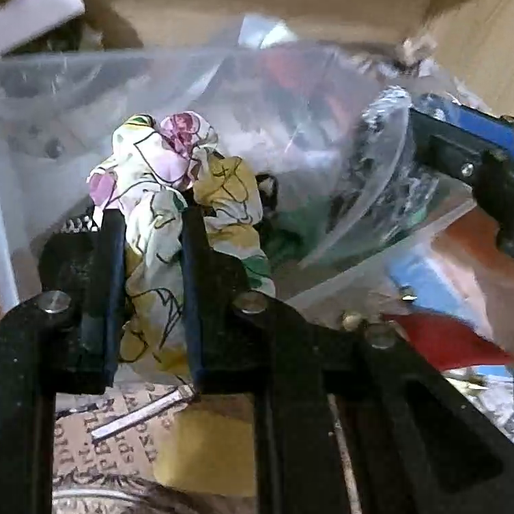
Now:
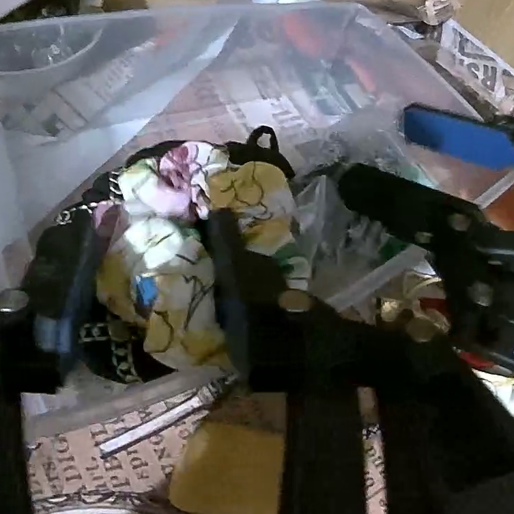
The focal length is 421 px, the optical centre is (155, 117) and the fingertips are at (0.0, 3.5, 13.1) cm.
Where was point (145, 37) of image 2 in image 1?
[140, 71]
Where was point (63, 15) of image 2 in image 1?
[66, 48]
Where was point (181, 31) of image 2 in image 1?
[173, 67]
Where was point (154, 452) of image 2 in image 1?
[139, 439]
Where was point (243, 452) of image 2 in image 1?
[217, 438]
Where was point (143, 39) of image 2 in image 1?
[138, 74]
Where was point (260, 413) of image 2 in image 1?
[233, 409]
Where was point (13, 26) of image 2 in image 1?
[23, 58]
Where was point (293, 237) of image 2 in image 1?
[260, 249]
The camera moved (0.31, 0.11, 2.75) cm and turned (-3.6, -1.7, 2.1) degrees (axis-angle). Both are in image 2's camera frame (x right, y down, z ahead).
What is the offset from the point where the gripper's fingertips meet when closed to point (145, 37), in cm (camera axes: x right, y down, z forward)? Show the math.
In image 1: (140, 71)
Lens distortion: small
Corrected for the turn = (140, 71) rotated by (3.6, 1.7, -2.1) degrees = (150, 44)
Parallax in y = 44 − 37 = 7 px, too small to triangulate
Depth ≈ 22.1 cm
Right of the camera = (x − centre x) × depth ÷ focal length = (145 − 155) × 22.1 ÷ 421 = -0.5 cm
Down from the camera = (y − centre y) × depth ÷ focal length = (37 − 117) × 22.1 ÷ 421 = -4.2 cm
Offset = (right, down, depth) − fingertips = (-0.5, -4.2, 22.1) − (0.0, 3.5, 13.1) = (-0.5, -7.7, 9.0) cm
Between the fingers? no
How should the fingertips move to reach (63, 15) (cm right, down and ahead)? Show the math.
In image 1: (66, 48)
Lens distortion: too large to triangulate
Depth ≈ 26.1 cm
Right of the camera ≈ -6.0 cm
Down from the camera ≈ -6.6 cm
Offset = (right, down, depth) − fingertips = (-6.0, -6.6, 26.1) − (0.0, 3.5, 13.1) = (-6.0, -10.1, 13.0) cm
Between the fingers? no
